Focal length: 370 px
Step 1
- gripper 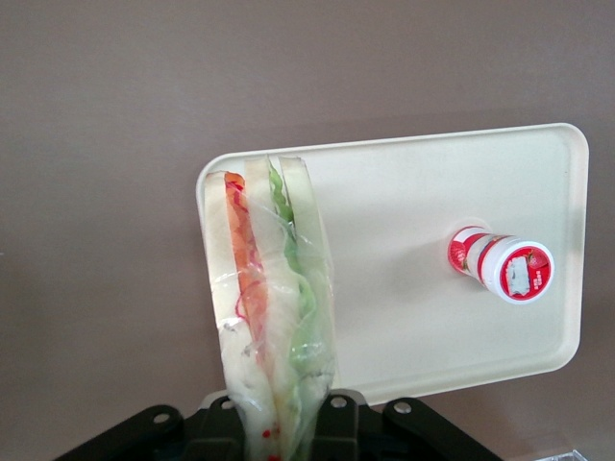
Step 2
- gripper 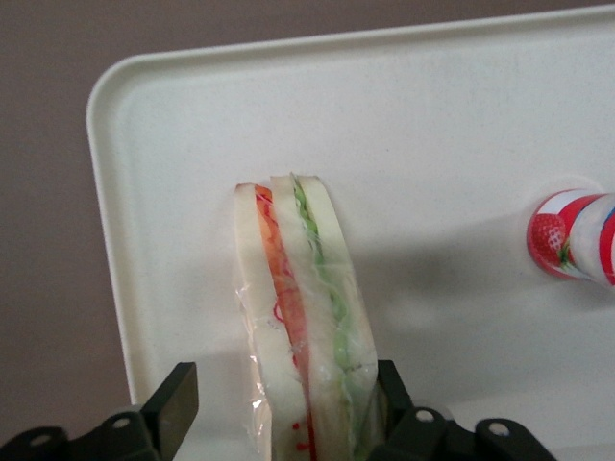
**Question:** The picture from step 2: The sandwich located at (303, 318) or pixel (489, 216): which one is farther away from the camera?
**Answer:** pixel (489, 216)

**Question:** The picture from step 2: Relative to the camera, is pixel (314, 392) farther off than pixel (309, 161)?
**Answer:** no

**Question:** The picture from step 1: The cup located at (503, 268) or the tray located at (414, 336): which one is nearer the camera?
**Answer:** cup

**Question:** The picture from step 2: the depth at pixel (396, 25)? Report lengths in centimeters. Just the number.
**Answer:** 20.0

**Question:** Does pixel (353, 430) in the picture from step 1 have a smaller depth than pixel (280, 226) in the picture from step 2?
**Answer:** yes

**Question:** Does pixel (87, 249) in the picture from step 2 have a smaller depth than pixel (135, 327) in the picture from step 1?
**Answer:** yes

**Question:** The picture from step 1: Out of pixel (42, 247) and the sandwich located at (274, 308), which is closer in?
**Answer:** sandwich located at (274, 308)

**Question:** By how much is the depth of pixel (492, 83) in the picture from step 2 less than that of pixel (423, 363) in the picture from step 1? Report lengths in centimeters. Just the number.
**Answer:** 19.1

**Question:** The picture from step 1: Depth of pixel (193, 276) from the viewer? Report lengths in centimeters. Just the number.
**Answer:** 34.3

